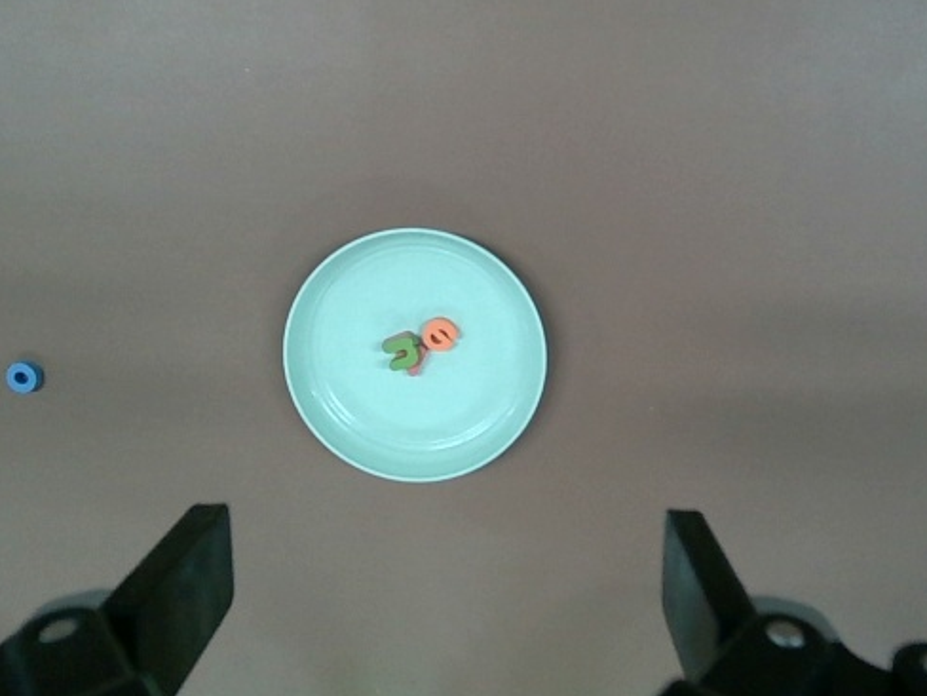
How broad is the green plate, in centimeters?
19.9 centimetres
What's the z-distance of the green plate from the camera, in centimeters?
58.2 centimetres
